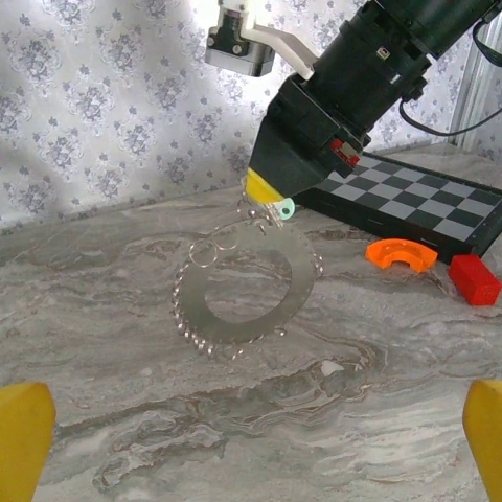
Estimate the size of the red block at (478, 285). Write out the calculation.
True size: about 6.9 cm
Endpoints: (453, 257), (494, 304)
Apparent size = sqrt((494 - 453)^2 + (304 - 257)^2) = 62 px
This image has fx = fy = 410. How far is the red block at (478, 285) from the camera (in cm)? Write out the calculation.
Depth = focal length * true size / apparent size = 410 * 6.9 / 62 = 45.6 cm
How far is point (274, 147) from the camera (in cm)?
28.2
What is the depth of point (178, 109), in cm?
66.0
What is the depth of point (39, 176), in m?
0.621
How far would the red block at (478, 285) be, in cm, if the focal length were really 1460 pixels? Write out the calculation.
Depth = focal length * true size / apparent size = 1460 * 6.9 / 62 = 162.5 cm
